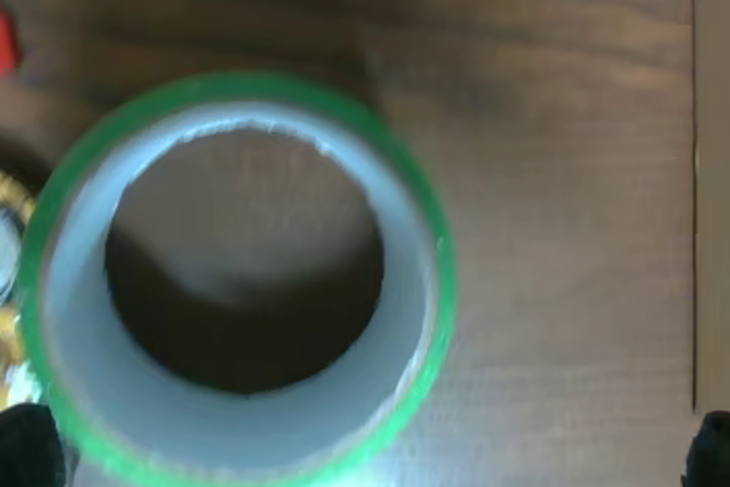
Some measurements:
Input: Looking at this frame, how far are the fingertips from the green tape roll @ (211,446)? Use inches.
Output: 1.9
